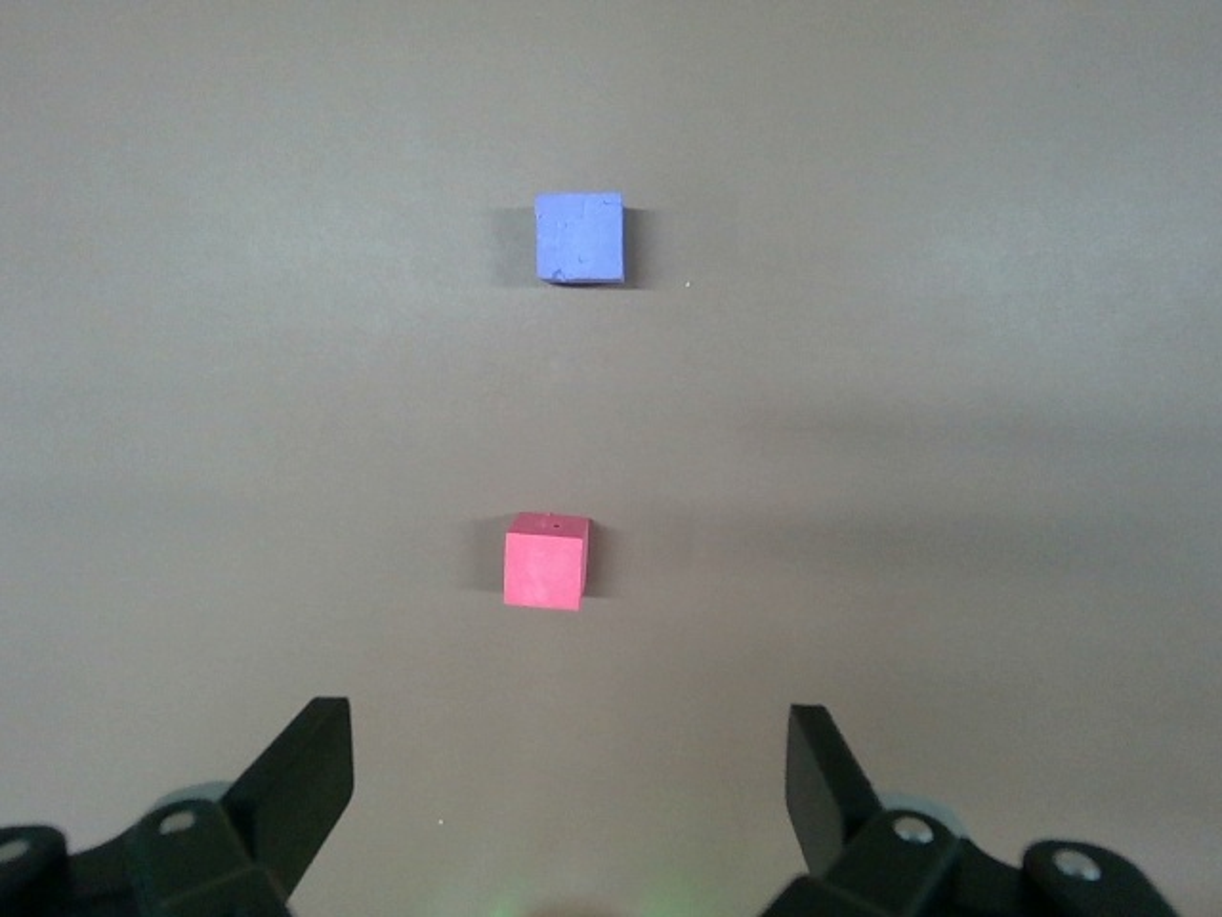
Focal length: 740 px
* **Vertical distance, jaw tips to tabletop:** 0.45 m
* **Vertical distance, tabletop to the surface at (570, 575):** 0.05 m
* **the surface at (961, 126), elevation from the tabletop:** 0.00 m
